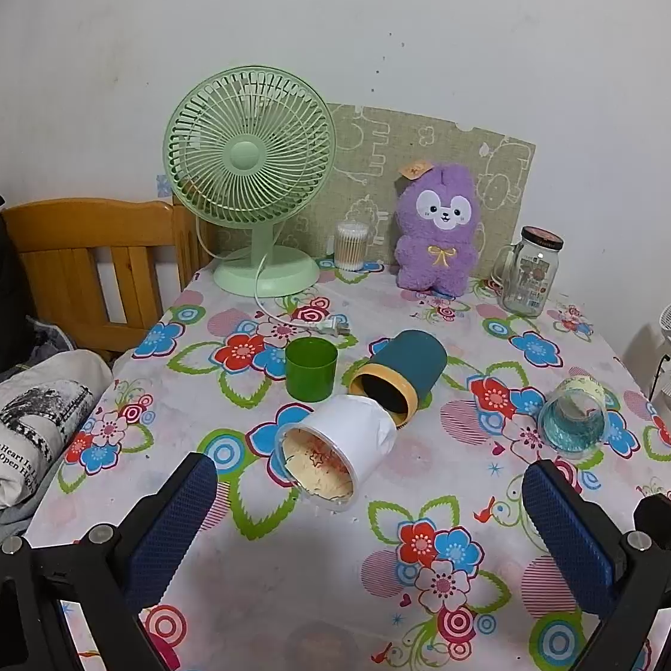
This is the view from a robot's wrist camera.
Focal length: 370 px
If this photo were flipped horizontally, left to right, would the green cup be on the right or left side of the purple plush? right
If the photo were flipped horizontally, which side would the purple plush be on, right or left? left
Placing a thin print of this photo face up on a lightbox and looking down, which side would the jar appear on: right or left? right
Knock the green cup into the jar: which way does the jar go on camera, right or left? right
